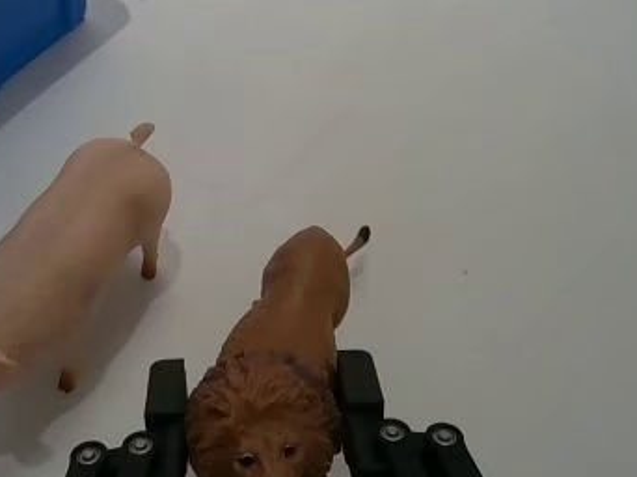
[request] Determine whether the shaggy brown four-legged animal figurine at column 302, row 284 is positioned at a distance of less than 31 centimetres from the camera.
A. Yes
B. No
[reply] A
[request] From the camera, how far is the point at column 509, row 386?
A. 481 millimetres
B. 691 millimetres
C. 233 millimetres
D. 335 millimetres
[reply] C
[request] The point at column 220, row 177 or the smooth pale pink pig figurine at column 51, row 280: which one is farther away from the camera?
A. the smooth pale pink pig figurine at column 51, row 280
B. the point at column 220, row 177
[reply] B
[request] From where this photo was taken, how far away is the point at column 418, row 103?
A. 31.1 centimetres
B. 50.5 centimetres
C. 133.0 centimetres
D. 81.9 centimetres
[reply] A
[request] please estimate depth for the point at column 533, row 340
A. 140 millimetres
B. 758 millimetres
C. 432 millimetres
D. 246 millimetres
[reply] D
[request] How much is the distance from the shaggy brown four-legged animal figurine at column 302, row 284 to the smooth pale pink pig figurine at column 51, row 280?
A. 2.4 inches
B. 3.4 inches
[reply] A
